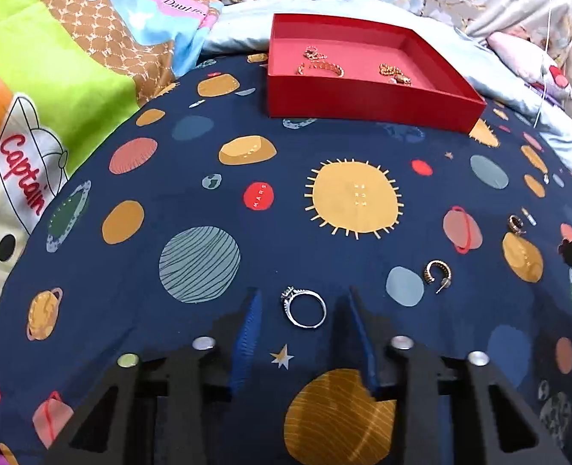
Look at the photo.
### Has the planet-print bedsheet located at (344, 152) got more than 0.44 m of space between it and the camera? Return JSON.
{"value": false}

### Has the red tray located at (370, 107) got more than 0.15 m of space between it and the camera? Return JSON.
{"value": true}

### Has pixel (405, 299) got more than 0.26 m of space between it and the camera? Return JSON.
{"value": false}

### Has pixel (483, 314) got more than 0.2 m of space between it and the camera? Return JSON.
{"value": false}

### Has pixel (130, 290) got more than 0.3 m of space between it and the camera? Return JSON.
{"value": false}

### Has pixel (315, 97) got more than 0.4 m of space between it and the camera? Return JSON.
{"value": false}

